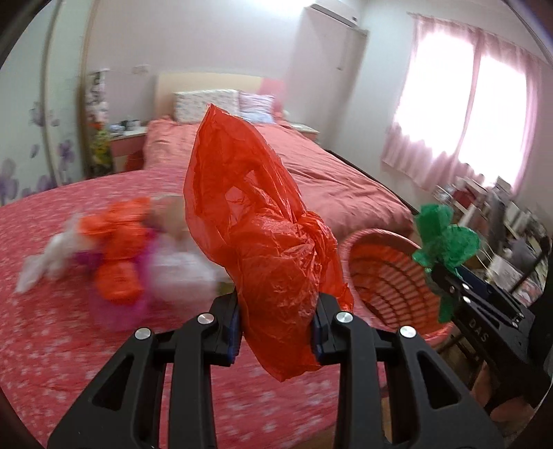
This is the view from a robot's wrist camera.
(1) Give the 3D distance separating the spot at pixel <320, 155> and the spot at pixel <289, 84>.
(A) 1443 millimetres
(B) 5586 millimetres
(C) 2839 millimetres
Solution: (A) 1443 millimetres
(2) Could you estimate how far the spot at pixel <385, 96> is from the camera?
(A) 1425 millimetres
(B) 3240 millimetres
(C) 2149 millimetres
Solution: (C) 2149 millimetres
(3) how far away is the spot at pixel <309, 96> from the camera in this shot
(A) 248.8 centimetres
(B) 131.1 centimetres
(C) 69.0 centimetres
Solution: (A) 248.8 centimetres
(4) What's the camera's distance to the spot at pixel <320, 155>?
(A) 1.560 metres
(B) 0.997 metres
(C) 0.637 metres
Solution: (A) 1.560 metres
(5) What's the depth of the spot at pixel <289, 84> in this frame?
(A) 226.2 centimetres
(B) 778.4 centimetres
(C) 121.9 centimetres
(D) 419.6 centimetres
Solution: (A) 226.2 centimetres
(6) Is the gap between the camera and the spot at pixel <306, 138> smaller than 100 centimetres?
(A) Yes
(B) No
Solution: (B) No
